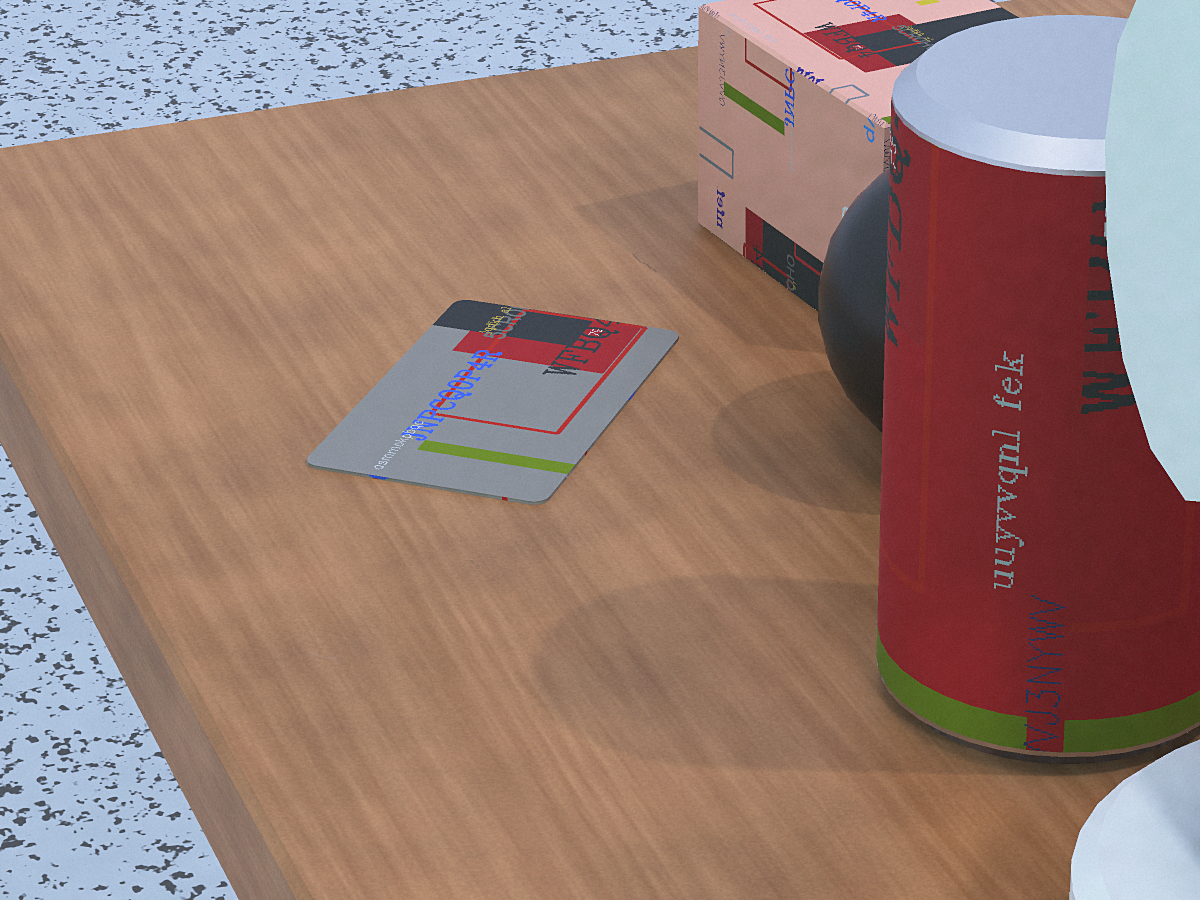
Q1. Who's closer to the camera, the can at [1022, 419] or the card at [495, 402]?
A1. can

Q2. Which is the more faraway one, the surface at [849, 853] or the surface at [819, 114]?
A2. surface at [819, 114]

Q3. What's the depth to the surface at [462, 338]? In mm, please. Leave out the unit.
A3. 862

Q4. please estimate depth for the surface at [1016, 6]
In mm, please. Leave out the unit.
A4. 1045

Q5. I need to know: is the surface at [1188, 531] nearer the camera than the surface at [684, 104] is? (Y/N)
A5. Y

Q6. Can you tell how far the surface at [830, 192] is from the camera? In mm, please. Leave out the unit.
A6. 855

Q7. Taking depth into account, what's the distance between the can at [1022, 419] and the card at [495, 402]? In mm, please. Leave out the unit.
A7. 190

